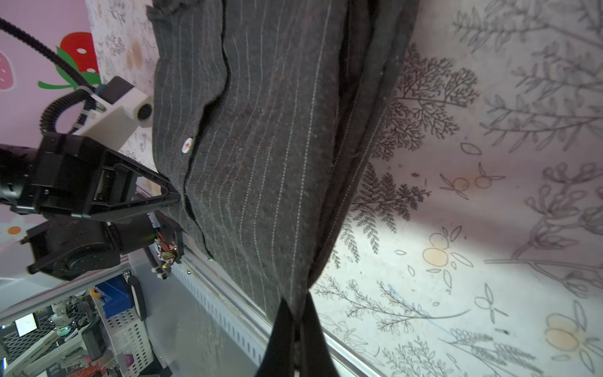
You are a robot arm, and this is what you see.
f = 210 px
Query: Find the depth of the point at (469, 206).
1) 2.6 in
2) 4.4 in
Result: 2
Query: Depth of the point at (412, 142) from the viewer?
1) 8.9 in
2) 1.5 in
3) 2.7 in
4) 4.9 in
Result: 4
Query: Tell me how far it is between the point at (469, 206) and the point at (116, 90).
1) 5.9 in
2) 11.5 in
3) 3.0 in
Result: 2
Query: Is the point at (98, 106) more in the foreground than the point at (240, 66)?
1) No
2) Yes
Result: 1
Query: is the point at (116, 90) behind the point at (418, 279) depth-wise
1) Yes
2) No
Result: 1
